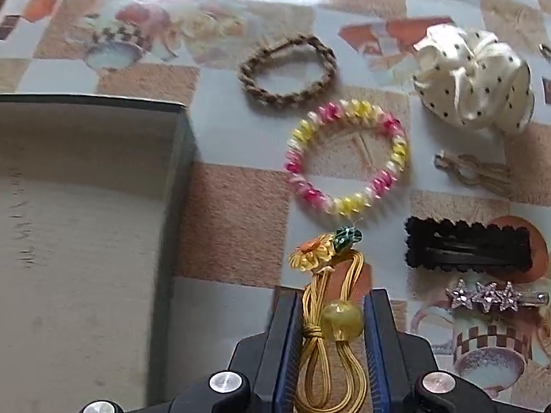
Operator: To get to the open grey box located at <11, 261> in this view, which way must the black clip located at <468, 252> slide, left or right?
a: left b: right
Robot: a
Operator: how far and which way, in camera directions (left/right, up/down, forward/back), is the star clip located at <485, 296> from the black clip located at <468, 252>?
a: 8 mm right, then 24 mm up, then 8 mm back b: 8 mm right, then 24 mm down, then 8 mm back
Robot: b
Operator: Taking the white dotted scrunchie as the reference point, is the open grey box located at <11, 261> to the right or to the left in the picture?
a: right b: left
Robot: b
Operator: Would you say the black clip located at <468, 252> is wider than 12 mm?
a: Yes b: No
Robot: a
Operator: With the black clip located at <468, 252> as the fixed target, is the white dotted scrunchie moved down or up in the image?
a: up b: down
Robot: b
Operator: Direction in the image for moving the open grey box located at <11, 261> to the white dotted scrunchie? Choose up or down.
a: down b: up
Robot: b
